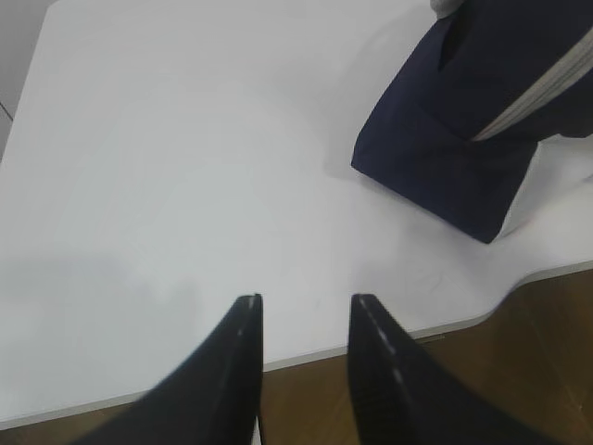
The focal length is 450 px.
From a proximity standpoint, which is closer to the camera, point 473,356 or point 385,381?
point 385,381

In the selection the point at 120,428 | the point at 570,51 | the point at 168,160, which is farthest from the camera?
the point at 168,160

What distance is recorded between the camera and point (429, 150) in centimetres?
33.4

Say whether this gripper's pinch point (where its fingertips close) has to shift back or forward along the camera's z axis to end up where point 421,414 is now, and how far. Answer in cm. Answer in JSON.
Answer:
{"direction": "back", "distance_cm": 5.3}

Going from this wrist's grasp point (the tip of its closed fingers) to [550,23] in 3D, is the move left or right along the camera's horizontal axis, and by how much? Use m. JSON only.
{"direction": "right", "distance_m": 0.137}

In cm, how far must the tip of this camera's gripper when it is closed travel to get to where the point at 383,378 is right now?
4.1

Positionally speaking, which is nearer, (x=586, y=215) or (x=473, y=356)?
(x=586, y=215)

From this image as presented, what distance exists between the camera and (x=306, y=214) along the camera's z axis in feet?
1.35

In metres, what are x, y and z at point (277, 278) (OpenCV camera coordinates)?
(-0.016, 0.059, 0.375)

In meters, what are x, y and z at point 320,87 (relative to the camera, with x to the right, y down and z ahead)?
(0.027, -0.136, 0.520)

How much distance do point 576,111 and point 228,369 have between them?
11.30 inches

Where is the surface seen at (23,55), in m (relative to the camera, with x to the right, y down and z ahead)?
(-0.408, -0.227, 0.687)

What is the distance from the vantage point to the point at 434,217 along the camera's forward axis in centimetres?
40.0

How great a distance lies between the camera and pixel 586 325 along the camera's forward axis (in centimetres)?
107.2

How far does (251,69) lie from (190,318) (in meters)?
0.32

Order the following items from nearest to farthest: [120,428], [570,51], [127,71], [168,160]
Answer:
[120,428] < [570,51] < [168,160] < [127,71]

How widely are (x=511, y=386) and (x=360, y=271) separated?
0.83 metres

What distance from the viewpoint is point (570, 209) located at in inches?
15.50

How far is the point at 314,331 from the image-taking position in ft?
1.14

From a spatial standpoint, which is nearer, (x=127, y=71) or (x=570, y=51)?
(x=570, y=51)

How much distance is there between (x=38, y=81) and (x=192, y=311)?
1.282 ft

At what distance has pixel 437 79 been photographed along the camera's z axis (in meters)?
0.30

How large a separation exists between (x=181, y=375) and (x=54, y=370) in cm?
32.2

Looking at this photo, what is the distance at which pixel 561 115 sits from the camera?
0.939ft

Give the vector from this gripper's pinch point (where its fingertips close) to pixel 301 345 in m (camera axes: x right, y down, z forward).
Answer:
(0.002, 0.071, 0.221)

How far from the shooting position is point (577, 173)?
41.6cm

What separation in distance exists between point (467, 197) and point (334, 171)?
0.438 ft
